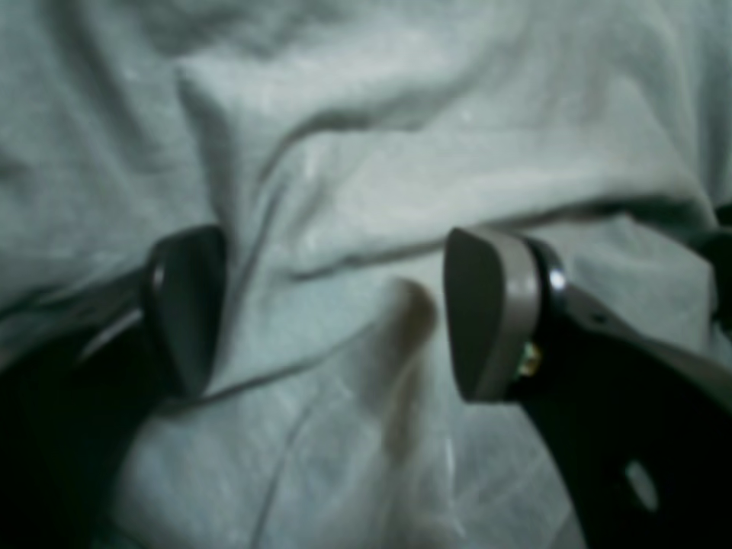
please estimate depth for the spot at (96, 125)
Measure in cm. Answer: The depth is 11.2 centimetres.
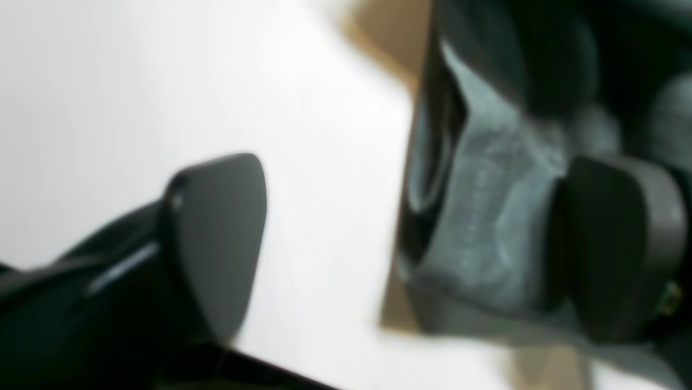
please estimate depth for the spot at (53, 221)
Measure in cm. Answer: The depth is 14.8 centimetres.
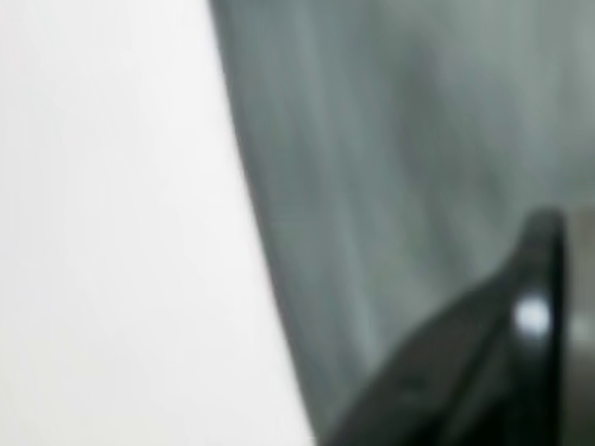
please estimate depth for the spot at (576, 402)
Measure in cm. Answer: The depth is 9.1 centimetres.
